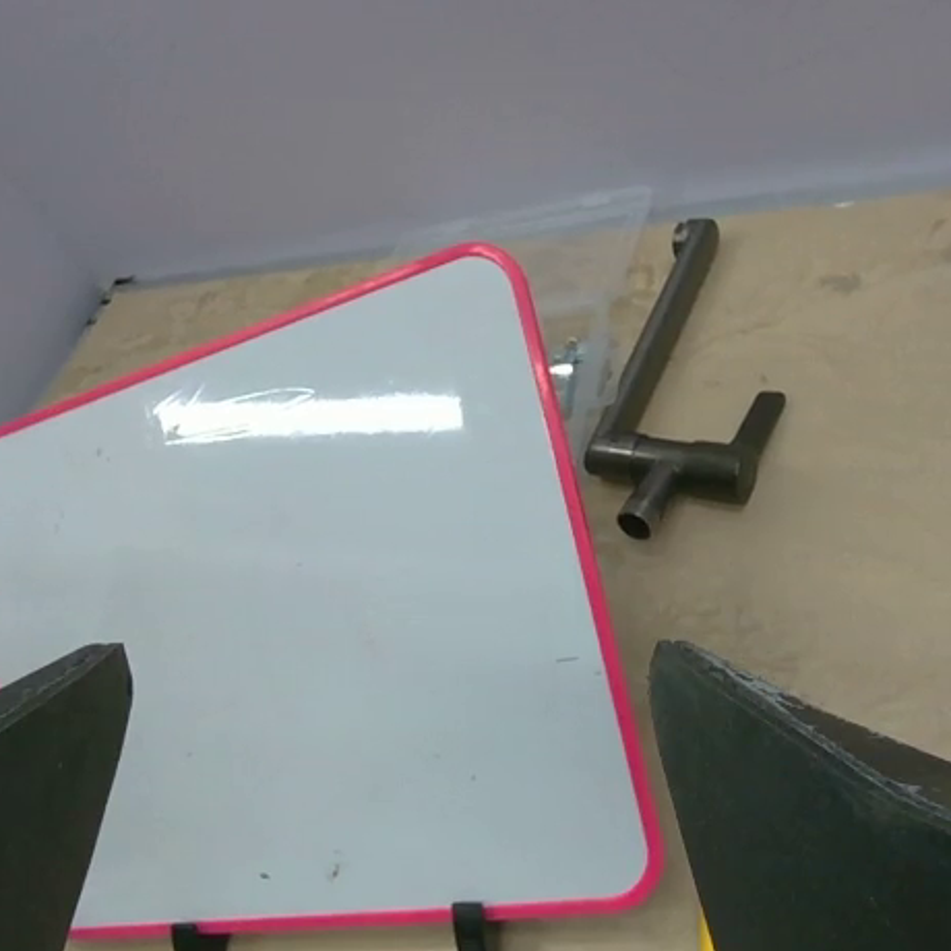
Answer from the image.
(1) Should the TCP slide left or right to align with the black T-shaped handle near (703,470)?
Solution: Right.
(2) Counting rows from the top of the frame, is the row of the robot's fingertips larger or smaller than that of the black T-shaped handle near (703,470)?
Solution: Larger.
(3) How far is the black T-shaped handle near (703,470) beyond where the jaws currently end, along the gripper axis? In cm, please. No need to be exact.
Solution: Around 25 cm.
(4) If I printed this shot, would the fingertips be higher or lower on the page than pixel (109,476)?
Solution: Lower.
